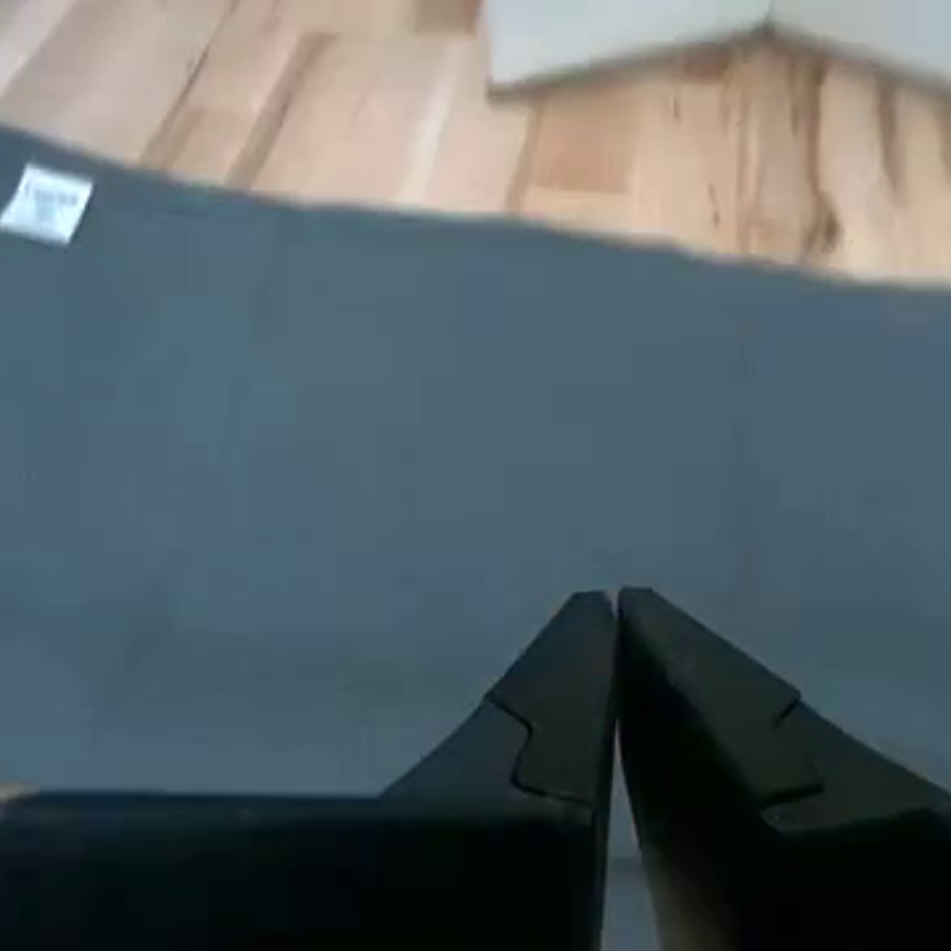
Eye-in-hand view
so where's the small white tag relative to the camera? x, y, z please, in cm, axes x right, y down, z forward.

(-17.6, -10.8, 32.2)

